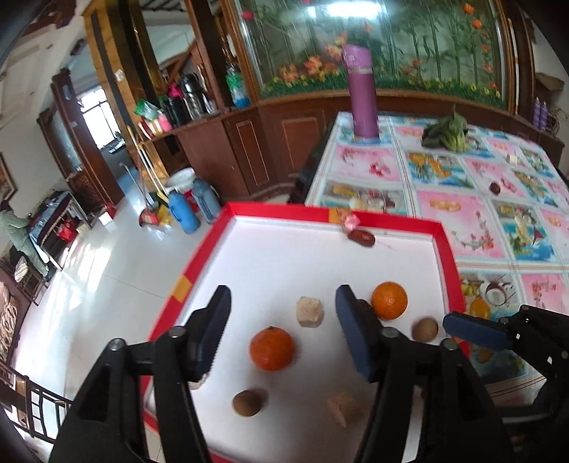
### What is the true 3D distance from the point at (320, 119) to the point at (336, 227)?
1188 mm

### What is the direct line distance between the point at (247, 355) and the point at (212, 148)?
1453 mm

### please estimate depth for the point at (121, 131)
1469 mm

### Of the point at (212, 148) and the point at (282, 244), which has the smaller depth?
the point at (282, 244)

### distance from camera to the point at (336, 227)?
244 mm

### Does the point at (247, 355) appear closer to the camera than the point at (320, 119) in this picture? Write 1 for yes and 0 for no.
1

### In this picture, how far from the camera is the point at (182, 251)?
1492 mm

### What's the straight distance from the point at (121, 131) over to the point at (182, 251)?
1337 mm

